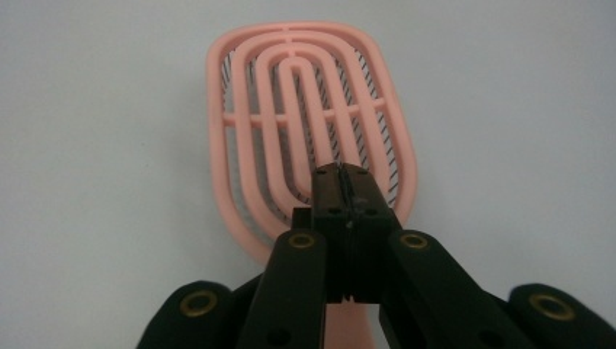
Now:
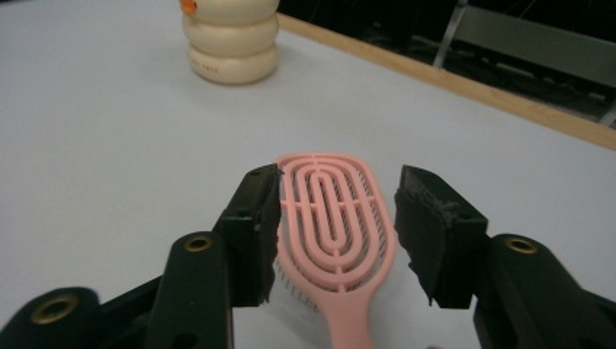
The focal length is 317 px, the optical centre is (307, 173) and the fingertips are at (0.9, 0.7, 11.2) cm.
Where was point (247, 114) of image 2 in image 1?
out of view
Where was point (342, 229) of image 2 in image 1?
[328, 154]
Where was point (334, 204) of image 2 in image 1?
[317, 114]
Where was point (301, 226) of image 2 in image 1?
[260, 155]
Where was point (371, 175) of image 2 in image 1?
[379, 58]
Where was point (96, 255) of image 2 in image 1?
out of view
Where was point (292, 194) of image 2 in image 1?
[246, 100]
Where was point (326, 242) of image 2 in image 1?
[300, 179]
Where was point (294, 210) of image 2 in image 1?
[247, 127]
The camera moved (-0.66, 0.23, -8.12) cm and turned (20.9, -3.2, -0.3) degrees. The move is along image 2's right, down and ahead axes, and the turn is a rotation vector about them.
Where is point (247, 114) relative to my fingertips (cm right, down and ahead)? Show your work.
Same point in image 1: out of view, so can't triangulate
Depth by eye ≈ 31.9 cm
Right of the camera = (x - centre x) · depth / focal length = (247 - 307) · 31.9 / 317 = -6.0 cm
Down from the camera = (y - centre y) · depth / focal length = (114 - 173) · 31.9 / 317 = -5.9 cm
Offset = (right, down, depth) - fingertips = (-6.0, -5.9, 31.9) - (0.9, 0.7, 11.2) = (-6.9, -6.6, 20.7) cm
Would the fingertips close on that exact spot? no
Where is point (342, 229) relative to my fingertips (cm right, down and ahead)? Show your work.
Same point in image 1: (328, 154)
Lens distortion: small
With the camera's turn undone = (328, 154) rotated by (-20.9, 3.2, 0.3) degrees = (347, 273)
Disparity in y = 273 - 229 = 44 px
Pixels from centre = 273 - 173 = 100 px
Depth = (focal length · move down - pixels from centre · move ahead) / disparity = (317 · 0.23 - 100 · (-8.12)) / 44 = (72.91 - (-812)) / 44 = 884.91 / 44 = 20.1 cm
Right of the camera = (x - centre x) · depth / focal length = (342 - 307) · 20.1 / 317 = 2.2 cm
Down from the camera = (y - centre y) · depth / focal length = (229 - 173) · 20.1 / 317 = 3.6 cm
Offset = (right, down, depth) - fingertips = (2.2, 3.6, 20.1) - (0.9, 0.7, 11.2) = (1.3, 2.9, 8.9) cm
Would the fingertips close on that exact spot? no
